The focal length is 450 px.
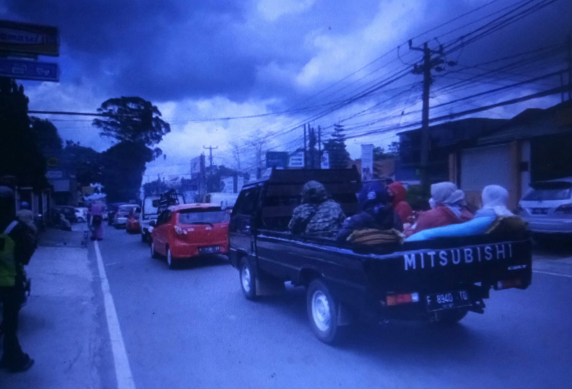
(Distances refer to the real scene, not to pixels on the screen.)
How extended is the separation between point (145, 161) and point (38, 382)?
17.1 meters

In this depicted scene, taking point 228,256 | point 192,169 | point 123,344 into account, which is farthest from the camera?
point 192,169

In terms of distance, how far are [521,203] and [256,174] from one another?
20.7m

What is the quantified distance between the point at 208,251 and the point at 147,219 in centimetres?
962

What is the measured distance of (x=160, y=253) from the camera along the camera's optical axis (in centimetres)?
1240

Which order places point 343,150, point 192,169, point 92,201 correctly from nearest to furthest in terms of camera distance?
point 92,201 → point 343,150 → point 192,169

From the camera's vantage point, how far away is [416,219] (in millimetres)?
6227

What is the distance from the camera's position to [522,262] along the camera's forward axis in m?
4.65

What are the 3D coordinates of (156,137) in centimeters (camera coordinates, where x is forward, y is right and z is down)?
(1608, -462, -202)

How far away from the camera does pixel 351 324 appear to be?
4.85m

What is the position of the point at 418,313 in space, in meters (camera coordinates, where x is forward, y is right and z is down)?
(4.18, 1.22, 1.10)

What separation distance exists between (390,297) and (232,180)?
36.5m

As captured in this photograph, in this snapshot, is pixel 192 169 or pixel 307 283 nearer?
pixel 307 283

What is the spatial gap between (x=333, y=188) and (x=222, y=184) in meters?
34.0

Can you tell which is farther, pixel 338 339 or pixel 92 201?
pixel 92 201

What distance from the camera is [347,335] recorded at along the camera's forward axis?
4930 mm

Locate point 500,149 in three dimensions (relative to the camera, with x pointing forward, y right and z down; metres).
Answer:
(19.00, 9.02, -1.88)

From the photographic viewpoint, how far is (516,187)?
59.0 ft

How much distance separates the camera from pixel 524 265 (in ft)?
15.3

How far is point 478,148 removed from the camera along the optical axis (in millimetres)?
20203

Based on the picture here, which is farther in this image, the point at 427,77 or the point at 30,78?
the point at 427,77

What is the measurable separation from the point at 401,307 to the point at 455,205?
175 cm

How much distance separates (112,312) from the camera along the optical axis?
719 cm
